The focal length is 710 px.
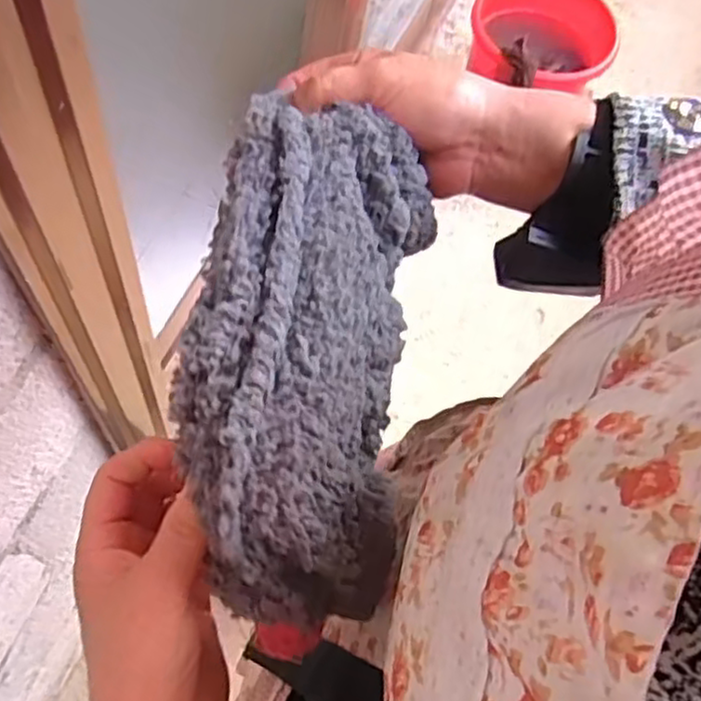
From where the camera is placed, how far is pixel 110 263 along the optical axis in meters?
0.609

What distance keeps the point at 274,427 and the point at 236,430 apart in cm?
1.6

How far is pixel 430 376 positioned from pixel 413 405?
9.7 cm

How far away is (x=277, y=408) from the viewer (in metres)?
0.277

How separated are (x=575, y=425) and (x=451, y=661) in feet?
0.256

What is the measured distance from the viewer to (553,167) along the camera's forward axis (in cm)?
40.6

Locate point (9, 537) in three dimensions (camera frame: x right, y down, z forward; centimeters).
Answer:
(-35.1, 19.3, 68.8)

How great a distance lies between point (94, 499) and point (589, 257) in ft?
0.969

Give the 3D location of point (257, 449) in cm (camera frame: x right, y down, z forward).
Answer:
(-3.7, 3.9, 26.8)

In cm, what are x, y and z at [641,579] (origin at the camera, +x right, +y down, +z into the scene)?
(6.4, 5.2, 16.2)

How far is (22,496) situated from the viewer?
0.674m

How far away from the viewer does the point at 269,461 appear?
267mm

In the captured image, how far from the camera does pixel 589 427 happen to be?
0.205 m

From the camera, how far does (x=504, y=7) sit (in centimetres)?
186.2

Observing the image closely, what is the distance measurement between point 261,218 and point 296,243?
19 mm

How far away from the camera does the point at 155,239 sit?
1.736 meters

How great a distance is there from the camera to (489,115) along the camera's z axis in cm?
39.0
